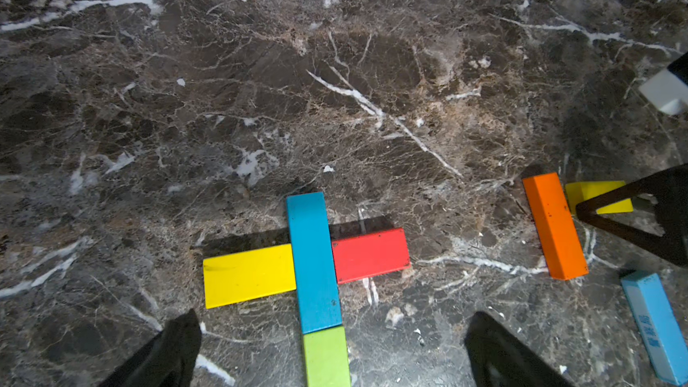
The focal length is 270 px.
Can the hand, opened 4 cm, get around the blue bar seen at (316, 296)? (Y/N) Y
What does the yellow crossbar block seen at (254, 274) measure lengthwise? 5.9 cm
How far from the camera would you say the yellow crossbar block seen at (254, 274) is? 18.8 cm
